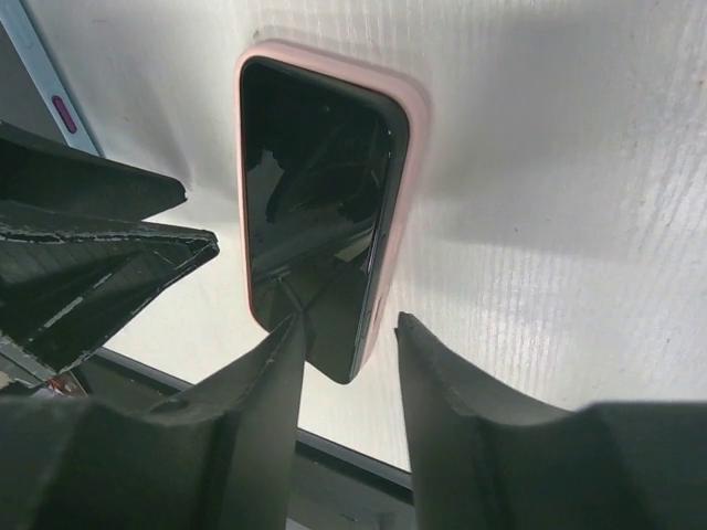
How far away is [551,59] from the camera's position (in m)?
0.119

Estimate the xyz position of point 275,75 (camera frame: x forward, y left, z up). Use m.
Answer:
(0.148, 0.027, 0.068)

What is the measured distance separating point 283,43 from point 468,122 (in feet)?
0.237

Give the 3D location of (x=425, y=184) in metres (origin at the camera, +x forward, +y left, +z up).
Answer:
(0.159, -0.026, 0.032)

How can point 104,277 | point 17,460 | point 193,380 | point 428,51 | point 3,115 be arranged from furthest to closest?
point 193,380 → point 3,115 → point 104,277 → point 428,51 → point 17,460

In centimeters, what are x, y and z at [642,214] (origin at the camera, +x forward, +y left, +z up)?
(13.1, -8.8, 1.7)

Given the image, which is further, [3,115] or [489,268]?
[3,115]

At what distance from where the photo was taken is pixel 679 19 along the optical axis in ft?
0.338

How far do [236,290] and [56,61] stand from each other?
0.483 ft

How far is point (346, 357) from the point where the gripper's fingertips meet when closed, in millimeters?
68

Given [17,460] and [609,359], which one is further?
[609,359]

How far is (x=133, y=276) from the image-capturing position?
16.9 centimetres

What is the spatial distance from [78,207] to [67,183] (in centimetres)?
1.2

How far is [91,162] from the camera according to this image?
7.13 inches

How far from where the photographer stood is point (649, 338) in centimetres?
15.2

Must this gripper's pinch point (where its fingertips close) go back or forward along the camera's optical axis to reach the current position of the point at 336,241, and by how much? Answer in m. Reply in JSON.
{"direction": "forward", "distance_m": 0.025}

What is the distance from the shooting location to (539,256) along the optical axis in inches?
6.06

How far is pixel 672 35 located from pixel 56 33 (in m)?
0.247

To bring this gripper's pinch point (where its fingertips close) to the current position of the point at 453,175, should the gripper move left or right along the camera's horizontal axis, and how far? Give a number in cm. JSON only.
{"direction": "right", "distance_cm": 3.6}

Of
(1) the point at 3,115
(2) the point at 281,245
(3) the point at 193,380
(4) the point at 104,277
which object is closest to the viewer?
(4) the point at 104,277

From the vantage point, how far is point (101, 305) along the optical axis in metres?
0.167

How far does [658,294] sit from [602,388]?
0.166 ft

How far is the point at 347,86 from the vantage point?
0.455 feet

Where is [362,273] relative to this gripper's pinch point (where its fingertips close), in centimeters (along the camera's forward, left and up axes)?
(2.6, -0.5, 1.7)

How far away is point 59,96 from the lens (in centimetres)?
21.8

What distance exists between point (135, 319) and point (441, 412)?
33.3cm

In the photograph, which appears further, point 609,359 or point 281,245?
point 281,245
